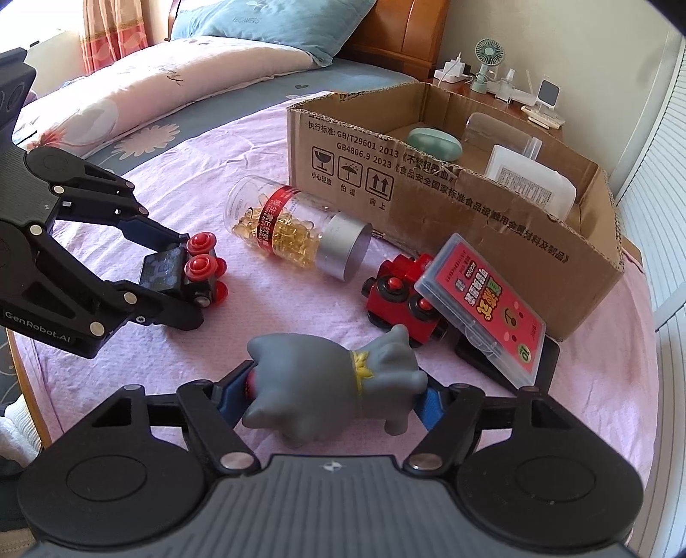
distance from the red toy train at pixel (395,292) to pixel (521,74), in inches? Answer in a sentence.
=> A string stretched from the red toy train at pixel (395,292) to pixel (521,74) would measure 48.7 inches.
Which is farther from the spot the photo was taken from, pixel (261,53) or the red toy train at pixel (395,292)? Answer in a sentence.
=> Ranking pixel (261,53) and the red toy train at pixel (395,292) by depth, the farther comes out as pixel (261,53).
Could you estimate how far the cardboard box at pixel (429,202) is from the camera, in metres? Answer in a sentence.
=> The estimated depth of the cardboard box at pixel (429,202) from the camera is 0.187 metres.
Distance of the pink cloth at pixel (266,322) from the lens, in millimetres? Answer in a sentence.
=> The pink cloth at pixel (266,322) is at a depth of 185 millimetres.
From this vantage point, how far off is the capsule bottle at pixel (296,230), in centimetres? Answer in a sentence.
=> The capsule bottle at pixel (296,230) appears at a camera distance of 18.5 centimetres.
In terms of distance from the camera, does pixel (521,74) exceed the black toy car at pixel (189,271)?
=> yes
